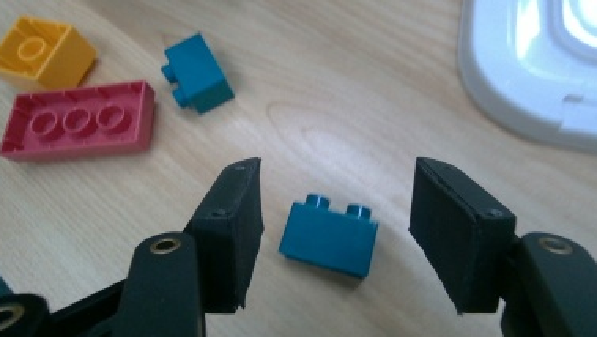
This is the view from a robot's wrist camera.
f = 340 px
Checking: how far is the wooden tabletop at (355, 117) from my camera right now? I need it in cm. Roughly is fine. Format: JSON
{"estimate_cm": 15}
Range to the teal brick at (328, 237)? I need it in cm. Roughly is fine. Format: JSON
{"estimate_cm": 12}
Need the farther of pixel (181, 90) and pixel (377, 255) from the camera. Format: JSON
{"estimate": "pixel (181, 90)"}
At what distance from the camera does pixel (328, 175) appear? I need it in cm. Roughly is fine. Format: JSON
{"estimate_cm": 14}
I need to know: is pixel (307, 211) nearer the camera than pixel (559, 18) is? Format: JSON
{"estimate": true}
